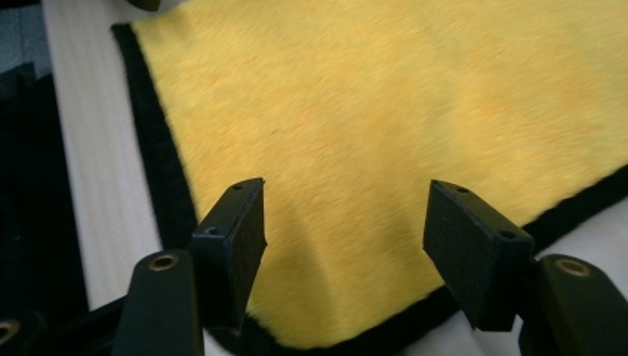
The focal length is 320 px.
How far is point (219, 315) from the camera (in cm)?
7.0
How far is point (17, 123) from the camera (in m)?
0.260
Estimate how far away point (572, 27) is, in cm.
15.9
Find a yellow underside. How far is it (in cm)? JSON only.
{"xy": [350, 100], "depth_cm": 15.1}
